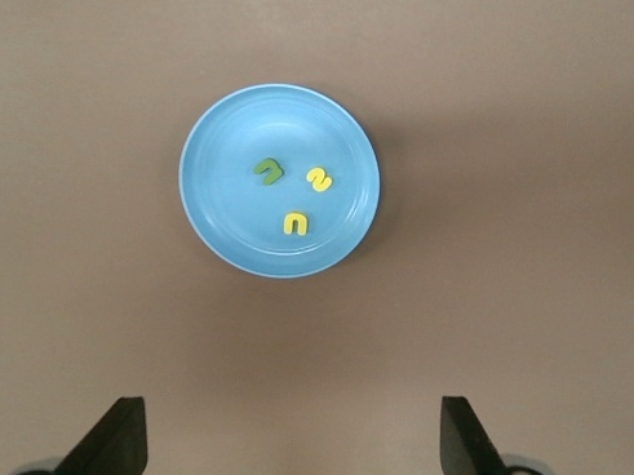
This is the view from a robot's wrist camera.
Measured against the claw, the blue plate at x=284, y=123 lies left.
Projected onto the approach axis, the distance from the fingertips to the blue plate at x=284, y=123 comes to 13.4 inches.
